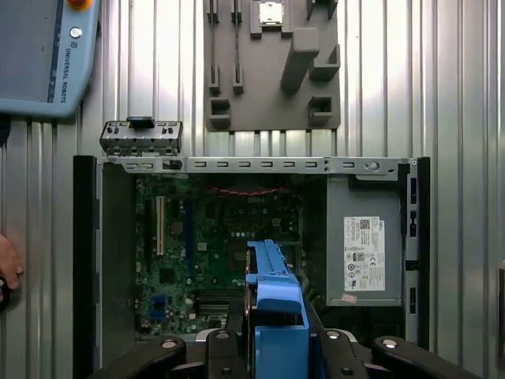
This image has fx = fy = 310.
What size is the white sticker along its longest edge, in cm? 7.8 cm.
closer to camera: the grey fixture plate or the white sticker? The white sticker.
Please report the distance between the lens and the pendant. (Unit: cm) 45.5 cm.
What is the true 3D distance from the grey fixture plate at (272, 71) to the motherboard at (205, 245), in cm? 28.3 cm.
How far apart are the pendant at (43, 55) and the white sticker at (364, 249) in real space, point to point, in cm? 51.6 cm.
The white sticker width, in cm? 4.3 cm.
